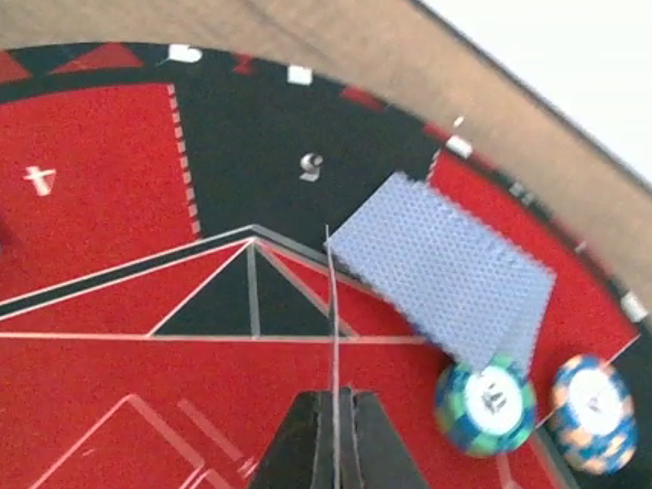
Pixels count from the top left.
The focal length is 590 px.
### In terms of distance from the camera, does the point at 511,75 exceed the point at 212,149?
yes

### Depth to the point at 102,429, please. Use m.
0.198

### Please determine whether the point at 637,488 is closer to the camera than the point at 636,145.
yes

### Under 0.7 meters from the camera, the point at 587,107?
yes

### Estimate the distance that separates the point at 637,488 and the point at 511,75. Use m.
0.243

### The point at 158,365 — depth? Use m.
0.214

